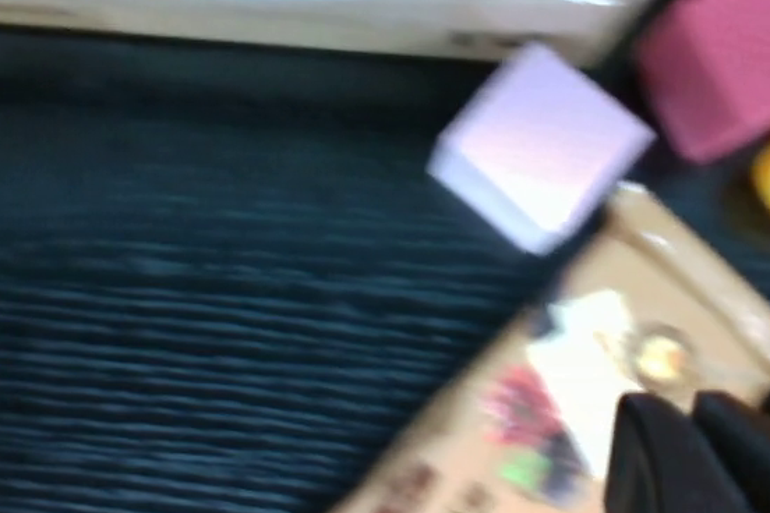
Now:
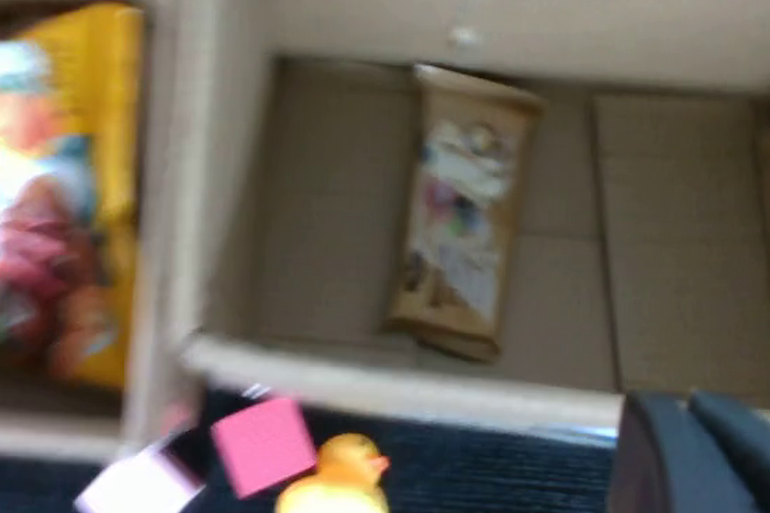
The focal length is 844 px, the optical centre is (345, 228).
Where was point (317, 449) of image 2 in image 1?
out of view
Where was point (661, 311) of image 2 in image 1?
out of view
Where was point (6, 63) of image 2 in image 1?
out of view
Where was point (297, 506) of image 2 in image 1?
out of view
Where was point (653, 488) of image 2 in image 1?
on the gripper
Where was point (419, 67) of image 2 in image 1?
out of view
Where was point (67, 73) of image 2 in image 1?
out of view
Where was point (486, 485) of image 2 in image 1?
out of view
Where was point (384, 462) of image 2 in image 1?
out of view
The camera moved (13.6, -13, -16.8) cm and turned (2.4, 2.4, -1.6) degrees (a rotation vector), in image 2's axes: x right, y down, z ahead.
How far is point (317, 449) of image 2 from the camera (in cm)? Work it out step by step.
In image 1: out of view, so can't triangulate
Estimated depth ~ 41.7 cm
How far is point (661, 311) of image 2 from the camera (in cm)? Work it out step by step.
In image 1: out of view, so can't triangulate
Estimated depth ~ 44.9 cm
